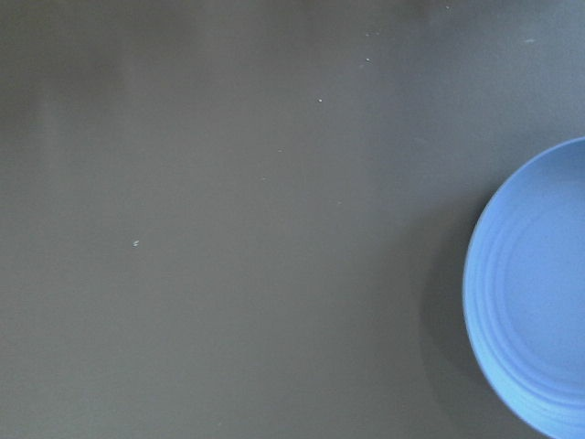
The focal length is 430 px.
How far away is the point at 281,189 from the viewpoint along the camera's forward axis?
0.26m

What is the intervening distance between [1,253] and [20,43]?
122mm

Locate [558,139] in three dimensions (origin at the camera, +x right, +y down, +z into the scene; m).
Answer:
(0.175, -0.055, 0.280)

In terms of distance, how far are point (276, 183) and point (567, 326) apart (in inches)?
8.23

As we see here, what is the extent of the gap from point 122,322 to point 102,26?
0.17 meters

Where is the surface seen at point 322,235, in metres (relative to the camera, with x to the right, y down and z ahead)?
(0.018, 0.008, 0.261)

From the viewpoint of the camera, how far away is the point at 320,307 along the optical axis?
25.9 cm

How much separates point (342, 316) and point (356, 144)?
0.350ft

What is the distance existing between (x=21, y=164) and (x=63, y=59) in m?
0.07

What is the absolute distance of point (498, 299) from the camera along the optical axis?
10.51 inches

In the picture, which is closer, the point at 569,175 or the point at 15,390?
the point at 15,390

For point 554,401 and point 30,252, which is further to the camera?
point 554,401

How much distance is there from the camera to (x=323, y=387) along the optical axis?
0.26 metres

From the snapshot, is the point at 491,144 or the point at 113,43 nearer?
the point at 113,43

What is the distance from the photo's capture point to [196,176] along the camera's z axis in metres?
0.25

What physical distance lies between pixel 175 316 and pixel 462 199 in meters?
0.19

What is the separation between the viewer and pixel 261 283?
0.26 metres

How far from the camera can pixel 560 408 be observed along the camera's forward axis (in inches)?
10.39

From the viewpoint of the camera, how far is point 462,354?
26.8 centimetres

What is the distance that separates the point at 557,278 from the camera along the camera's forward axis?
10.78 inches

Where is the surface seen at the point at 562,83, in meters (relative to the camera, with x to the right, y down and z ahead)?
(0.179, -0.092, 0.281)
